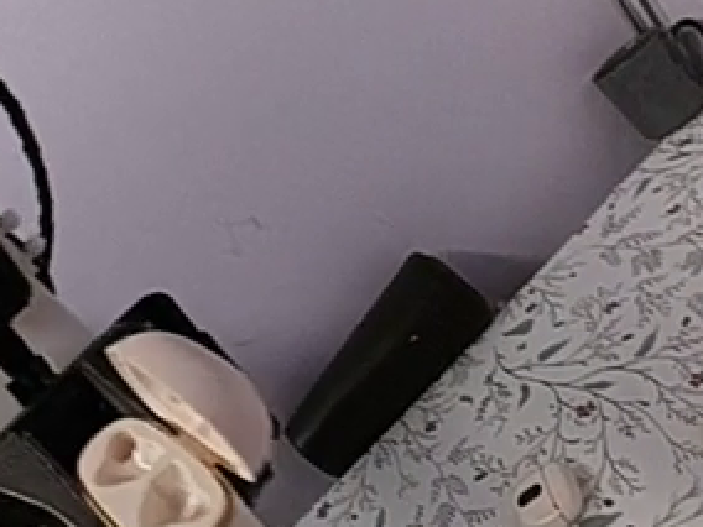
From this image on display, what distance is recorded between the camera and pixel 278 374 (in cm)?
79.2

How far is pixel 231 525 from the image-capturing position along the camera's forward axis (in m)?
0.152

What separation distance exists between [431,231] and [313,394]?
0.195 metres

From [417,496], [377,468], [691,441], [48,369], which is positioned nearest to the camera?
[48,369]

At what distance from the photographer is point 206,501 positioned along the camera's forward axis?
153 millimetres

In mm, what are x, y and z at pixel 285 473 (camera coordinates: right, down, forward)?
(-65, 199, 790)

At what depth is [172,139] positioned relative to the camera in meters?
0.728

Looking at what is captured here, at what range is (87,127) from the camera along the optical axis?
0.704 m

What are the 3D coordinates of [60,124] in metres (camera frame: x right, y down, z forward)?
(-0.253, -0.118, 0.697)

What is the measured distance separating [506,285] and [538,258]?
0.045 meters

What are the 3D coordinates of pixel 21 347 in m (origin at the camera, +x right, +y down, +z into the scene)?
(-0.101, 0.025, 0.245)

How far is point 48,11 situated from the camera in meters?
0.677

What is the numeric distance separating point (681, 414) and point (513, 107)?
0.407m

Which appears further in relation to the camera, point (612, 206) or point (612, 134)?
point (612, 134)

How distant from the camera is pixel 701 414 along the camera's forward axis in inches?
19.36

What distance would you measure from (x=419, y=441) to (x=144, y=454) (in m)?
0.556

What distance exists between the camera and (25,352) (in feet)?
0.809

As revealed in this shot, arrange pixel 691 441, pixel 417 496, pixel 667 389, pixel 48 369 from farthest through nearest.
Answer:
pixel 417 496 > pixel 667 389 > pixel 691 441 > pixel 48 369

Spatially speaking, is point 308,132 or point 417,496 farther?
point 308,132

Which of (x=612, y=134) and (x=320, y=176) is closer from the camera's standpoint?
(x=320, y=176)

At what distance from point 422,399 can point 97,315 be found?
0.300 meters

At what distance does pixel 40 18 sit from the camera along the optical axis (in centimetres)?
67.6

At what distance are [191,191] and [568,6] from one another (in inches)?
16.52
